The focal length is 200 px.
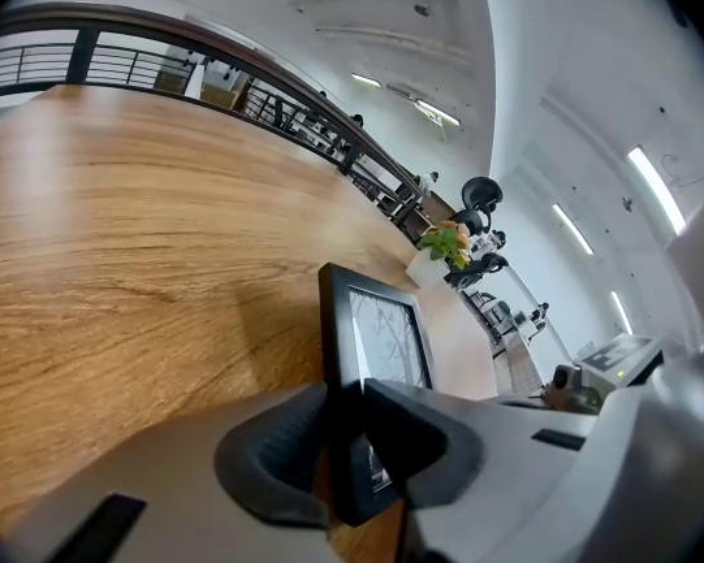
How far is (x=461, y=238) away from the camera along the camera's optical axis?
1.106 feet

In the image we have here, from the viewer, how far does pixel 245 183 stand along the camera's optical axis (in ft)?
0.729

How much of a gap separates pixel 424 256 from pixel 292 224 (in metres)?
0.248

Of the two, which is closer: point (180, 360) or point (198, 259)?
point (180, 360)

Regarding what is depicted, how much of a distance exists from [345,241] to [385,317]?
0.185m

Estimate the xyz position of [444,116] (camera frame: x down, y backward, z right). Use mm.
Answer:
(-3513, -3271, 1998)

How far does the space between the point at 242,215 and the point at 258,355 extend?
0.146m

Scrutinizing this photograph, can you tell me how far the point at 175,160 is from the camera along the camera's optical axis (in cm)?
15.7

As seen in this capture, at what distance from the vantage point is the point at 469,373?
0.926 feet

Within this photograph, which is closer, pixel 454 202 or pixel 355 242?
pixel 355 242

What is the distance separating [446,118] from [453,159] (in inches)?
36.91

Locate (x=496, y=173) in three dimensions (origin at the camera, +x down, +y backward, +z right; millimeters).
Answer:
(-1959, -2879, 2628)

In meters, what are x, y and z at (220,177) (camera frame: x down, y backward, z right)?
(-0.129, -0.195, -0.159)

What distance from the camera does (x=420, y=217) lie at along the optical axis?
4.675m

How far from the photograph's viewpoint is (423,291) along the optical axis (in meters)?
0.393

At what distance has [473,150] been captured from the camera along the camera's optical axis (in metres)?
3.595

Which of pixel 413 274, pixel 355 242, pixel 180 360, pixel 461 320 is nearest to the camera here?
pixel 180 360

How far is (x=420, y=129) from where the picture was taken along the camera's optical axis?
401.0 cm

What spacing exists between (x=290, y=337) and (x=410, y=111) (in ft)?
19.426

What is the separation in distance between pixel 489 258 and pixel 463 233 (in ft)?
4.283

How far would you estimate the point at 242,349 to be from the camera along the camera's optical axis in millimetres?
99

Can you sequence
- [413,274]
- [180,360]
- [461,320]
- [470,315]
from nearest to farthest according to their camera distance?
[180,360], [413,274], [461,320], [470,315]

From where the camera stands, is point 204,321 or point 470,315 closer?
point 204,321
